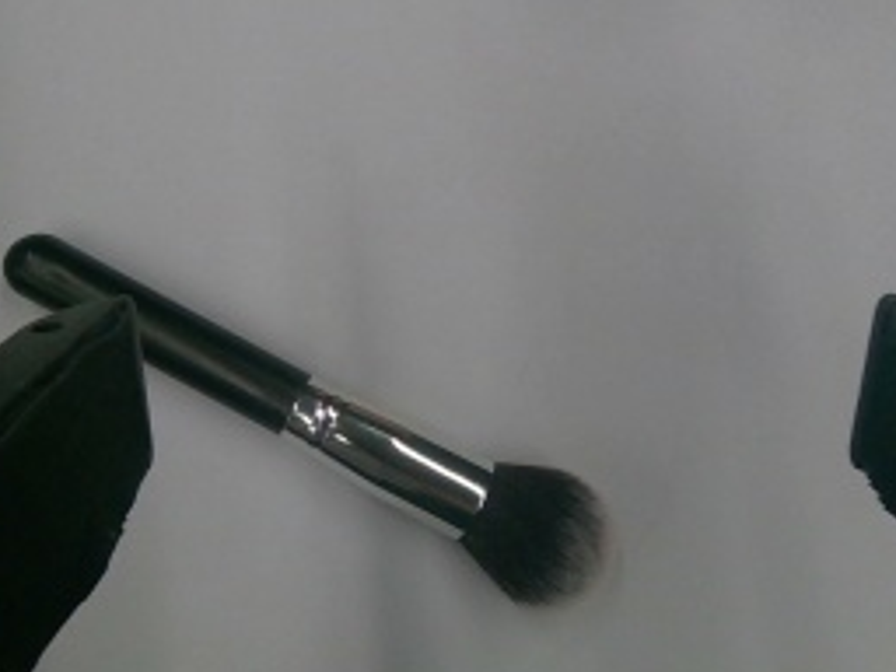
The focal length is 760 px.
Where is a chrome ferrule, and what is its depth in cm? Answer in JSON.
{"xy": [407, 470], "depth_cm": 18.3}
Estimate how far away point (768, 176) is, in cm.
22.8
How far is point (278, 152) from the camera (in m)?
0.209
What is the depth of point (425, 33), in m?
0.220
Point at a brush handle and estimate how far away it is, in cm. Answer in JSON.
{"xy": [201, 351], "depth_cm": 18.5}
